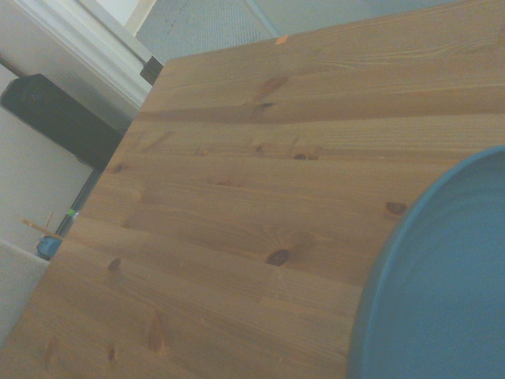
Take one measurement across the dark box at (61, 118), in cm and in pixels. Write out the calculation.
Real span ≈ 22.6 cm
Edge pixels: (48, 138), (74, 99)
Apparent span = √((74 - 48)² + (138 - 99)²) = 47 px
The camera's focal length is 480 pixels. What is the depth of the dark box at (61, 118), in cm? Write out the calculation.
Distance = focal length · real span / apparent span = 480 · 22.6 / 47 = 230.8 cm
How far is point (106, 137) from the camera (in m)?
2.347
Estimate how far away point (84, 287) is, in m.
0.737
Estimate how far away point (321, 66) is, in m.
0.663
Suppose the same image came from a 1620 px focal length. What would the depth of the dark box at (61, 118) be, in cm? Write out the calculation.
Distance = focal length · real span / apparent span = 1620 · 22.6 / 47 = 779.0 cm
